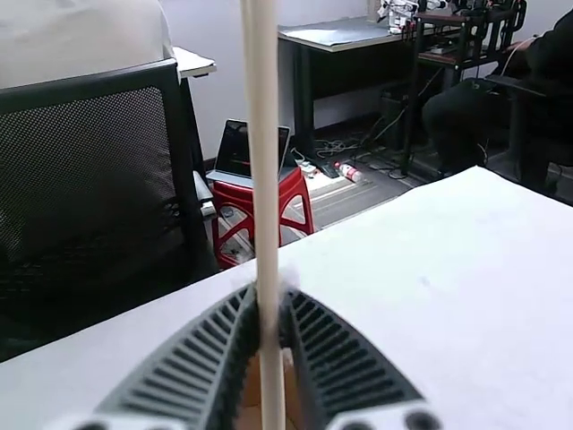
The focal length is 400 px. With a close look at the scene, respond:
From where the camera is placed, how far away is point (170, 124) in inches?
25.50

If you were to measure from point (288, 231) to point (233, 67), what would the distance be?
3.073ft

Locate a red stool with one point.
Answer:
(300, 202)

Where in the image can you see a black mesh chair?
(90, 179)

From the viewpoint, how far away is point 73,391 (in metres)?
0.383

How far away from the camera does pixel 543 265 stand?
0.486 metres

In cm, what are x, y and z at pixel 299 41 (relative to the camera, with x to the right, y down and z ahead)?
(5.9, -85.6, 199.4)

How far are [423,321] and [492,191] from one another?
0.306m

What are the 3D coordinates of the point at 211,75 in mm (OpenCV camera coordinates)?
(-382, -707, 2046)

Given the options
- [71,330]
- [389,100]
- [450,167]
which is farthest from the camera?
[389,100]

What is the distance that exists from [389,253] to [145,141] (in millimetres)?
412

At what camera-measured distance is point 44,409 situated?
0.368 m

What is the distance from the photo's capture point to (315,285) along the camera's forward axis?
483 millimetres

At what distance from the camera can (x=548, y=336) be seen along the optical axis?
40.2 cm

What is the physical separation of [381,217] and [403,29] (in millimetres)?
1704

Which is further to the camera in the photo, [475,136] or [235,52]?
[235,52]

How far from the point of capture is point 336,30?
2.082 m

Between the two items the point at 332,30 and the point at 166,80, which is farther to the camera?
the point at 332,30

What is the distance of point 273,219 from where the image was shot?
11.2 cm
